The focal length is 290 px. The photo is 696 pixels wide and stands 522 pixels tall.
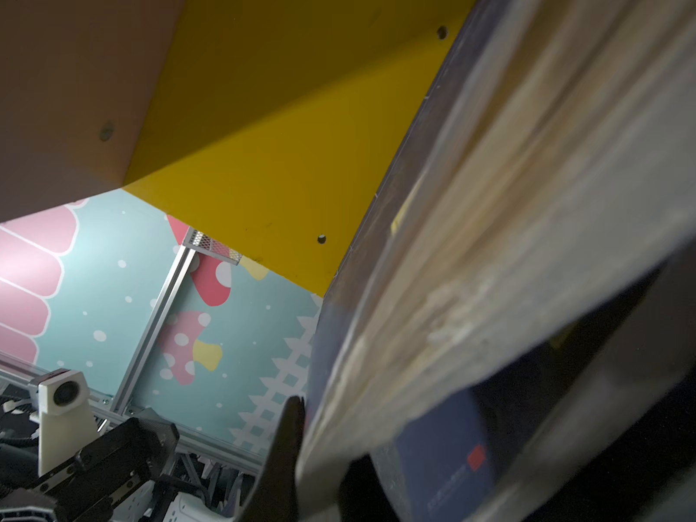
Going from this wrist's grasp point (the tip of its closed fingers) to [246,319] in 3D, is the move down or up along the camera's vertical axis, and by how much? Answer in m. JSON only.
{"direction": "down", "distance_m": 0.071}

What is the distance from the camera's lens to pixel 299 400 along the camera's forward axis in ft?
0.306

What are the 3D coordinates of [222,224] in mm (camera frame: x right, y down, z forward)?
(-82, -23, 182)

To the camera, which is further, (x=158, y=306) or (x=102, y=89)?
(x=158, y=306)

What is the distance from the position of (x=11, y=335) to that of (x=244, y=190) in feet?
2.656

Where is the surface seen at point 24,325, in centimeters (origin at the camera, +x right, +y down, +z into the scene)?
(-70.7, 13.3, 57.2)

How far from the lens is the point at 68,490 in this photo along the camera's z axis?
0.841 feet

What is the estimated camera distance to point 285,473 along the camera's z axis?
0.067 m

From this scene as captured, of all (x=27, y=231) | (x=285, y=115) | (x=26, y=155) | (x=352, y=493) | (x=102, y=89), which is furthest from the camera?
(x=27, y=231)

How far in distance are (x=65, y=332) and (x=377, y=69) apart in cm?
81.0

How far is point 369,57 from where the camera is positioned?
0.531ft

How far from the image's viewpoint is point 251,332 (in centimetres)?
64.2

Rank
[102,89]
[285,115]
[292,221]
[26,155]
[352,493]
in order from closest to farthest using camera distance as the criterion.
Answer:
[352,493] < [26,155] < [102,89] < [285,115] < [292,221]

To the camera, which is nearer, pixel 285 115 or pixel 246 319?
pixel 285 115

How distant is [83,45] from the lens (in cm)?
9.4

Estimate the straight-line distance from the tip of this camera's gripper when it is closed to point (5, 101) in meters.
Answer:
0.134

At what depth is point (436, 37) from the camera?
0.163 meters

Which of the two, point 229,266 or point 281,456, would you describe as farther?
point 229,266

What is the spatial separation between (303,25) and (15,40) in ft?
0.405

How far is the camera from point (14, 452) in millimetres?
281

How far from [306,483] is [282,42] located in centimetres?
18.3

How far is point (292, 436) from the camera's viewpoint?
77 millimetres

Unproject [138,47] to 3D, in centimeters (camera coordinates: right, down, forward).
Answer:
(-9.7, -9.3, 12.3)

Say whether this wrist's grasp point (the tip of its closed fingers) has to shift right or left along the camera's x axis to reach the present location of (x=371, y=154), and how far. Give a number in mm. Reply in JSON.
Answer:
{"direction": "right", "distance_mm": 24}

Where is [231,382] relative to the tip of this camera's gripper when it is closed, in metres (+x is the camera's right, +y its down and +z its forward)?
(-0.271, 0.224, 0.587)

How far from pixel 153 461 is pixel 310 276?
0.956 feet

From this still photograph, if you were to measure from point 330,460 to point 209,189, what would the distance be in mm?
159
